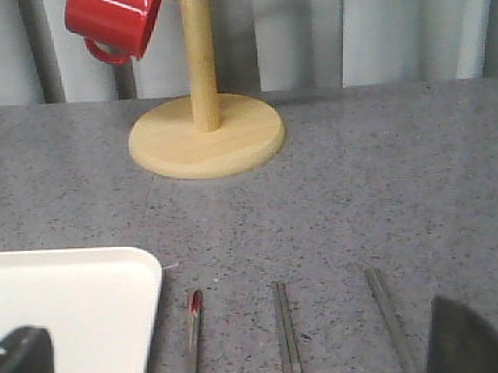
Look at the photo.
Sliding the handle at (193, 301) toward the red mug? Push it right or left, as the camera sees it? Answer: left
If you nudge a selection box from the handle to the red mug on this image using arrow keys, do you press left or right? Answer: left
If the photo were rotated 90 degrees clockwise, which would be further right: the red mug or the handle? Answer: the red mug
